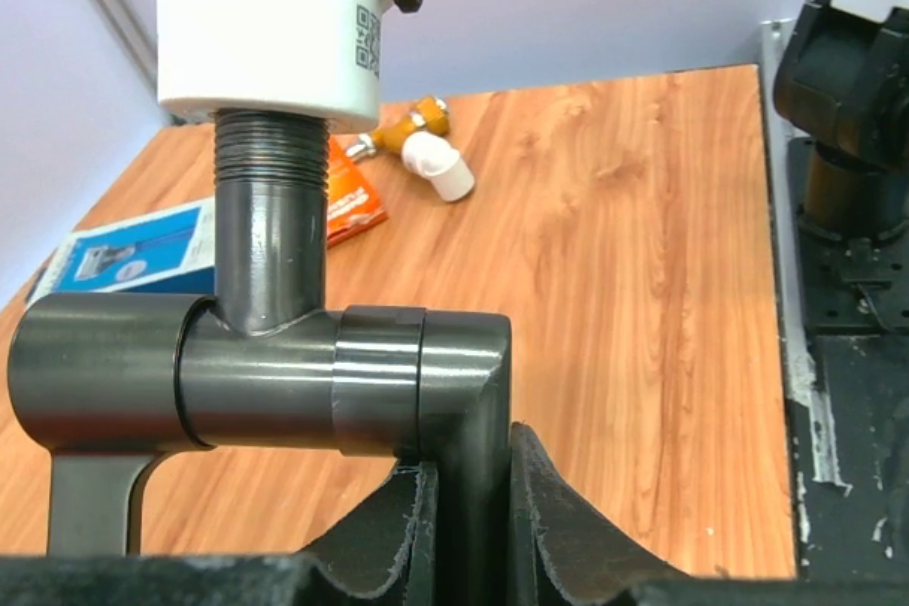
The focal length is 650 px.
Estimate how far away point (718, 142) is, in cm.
54.2
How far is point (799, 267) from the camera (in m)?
0.423
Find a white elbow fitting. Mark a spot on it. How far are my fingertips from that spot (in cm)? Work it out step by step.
Where the fingertips would meet: pixel (475, 438), depth ≈ 14.9 cm
White elbow fitting: pixel (270, 57), depth ≈ 10.0 cm
Ahead = object depth - fingertip depth = 10.0 - 14.9 = -4.9 cm
Right of the fingertips ≈ -3.1 cm
Down from the fingertips ≈ -6.5 cm
Straight-line distance = sqrt(ahead^2 + right^2 + down^2) = sqrt((-4.9)^2 + (-3.1)^2 + (-6.5)^2) = 8.7 cm
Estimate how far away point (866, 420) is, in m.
0.354
